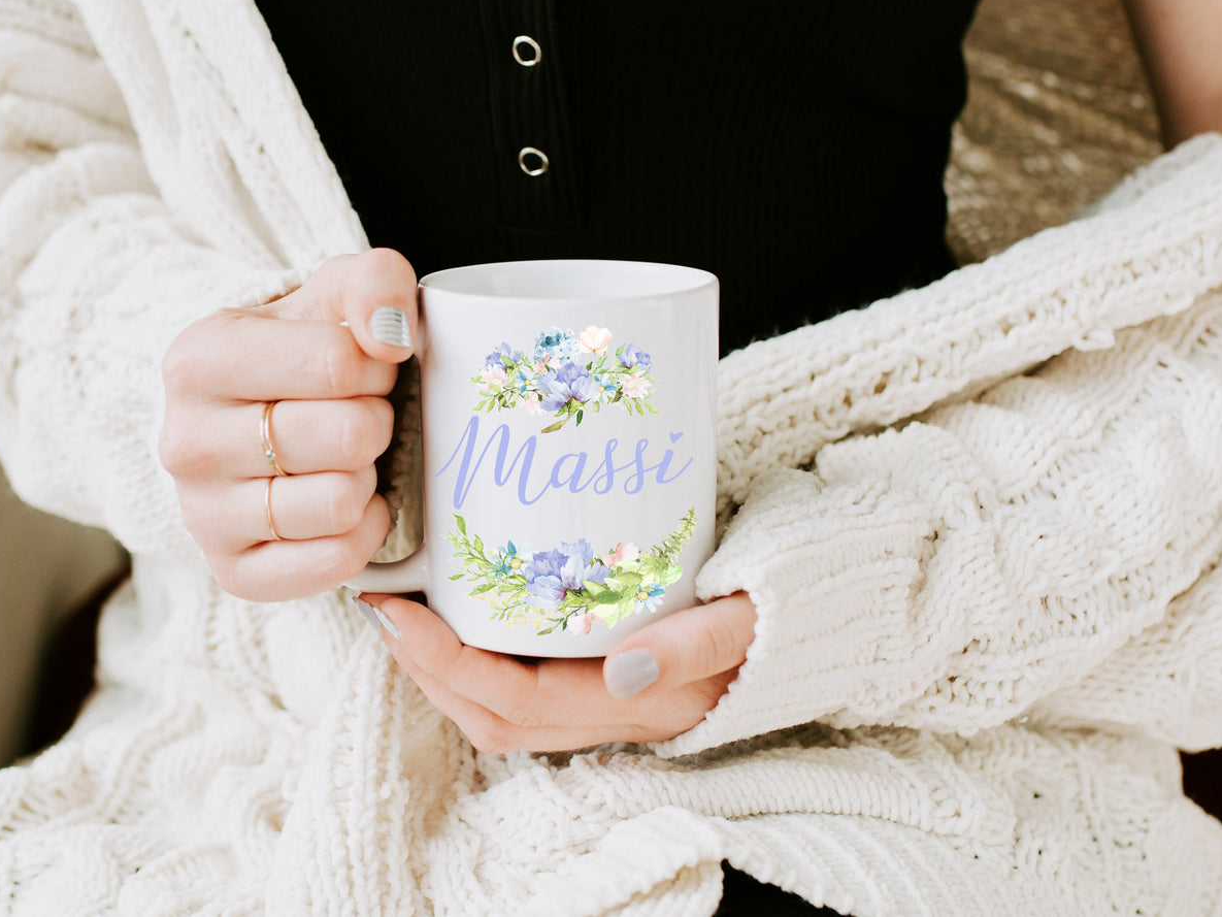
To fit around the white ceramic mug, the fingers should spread 3.4 inches.
